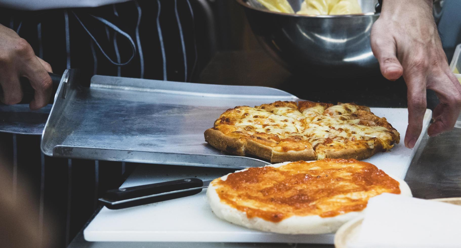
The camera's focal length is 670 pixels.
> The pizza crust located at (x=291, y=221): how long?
22.4 centimeters.
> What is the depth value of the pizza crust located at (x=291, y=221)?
74.4 centimeters.
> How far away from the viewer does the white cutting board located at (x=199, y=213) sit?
82.8 centimeters.
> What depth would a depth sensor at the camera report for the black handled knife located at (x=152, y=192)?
83.3 centimeters.
